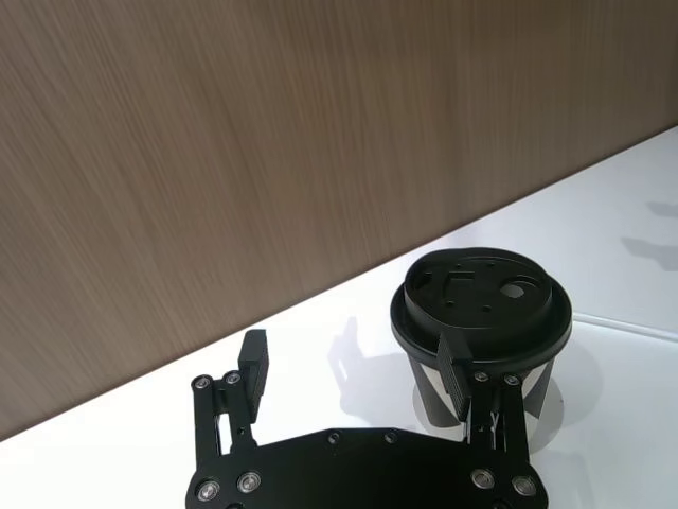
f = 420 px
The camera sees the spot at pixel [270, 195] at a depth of 36 centimetres.
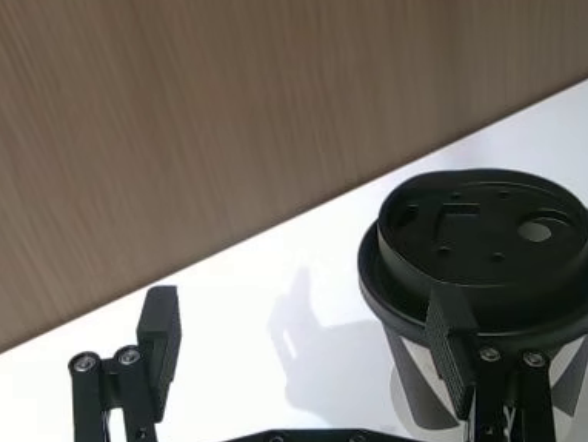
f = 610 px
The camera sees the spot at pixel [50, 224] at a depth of 37 centimetres.
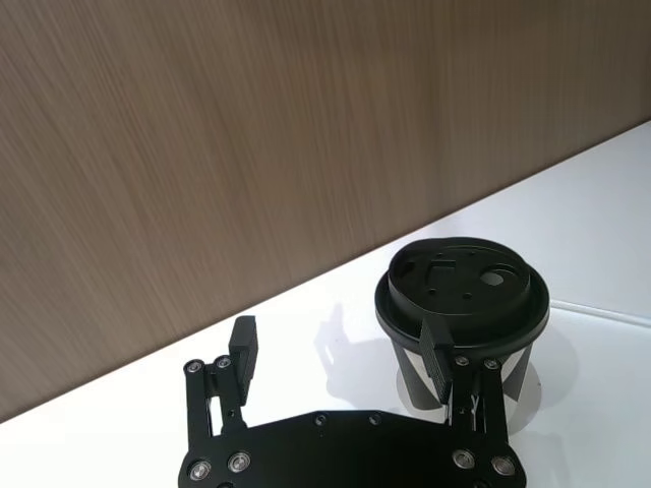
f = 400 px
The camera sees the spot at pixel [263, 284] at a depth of 43 centimetres.
